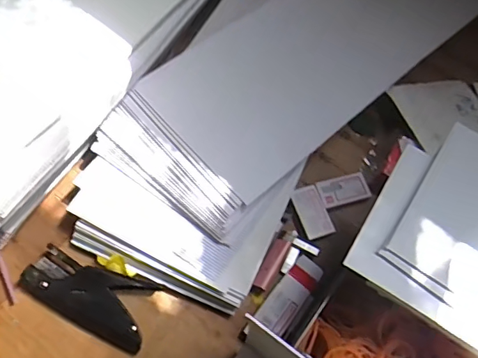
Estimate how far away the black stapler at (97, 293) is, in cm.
51.2
